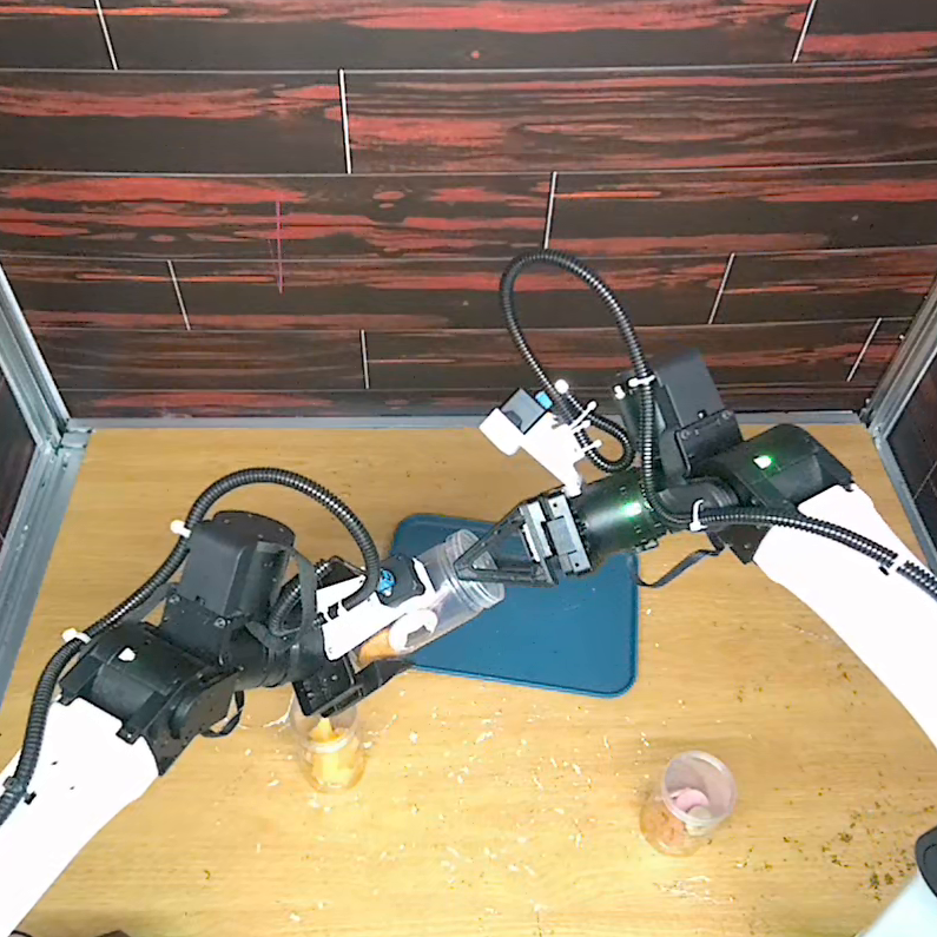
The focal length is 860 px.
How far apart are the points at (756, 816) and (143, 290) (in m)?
0.92
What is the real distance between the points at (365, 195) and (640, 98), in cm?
30.7
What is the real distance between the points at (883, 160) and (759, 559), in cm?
65.1
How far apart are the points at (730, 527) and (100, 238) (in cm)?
81.0
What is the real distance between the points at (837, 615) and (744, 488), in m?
0.09
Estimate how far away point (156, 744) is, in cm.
50.1
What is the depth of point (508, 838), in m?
0.86
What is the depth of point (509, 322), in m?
0.62
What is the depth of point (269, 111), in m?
0.89
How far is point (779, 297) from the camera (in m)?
1.09
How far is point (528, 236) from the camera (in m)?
1.01
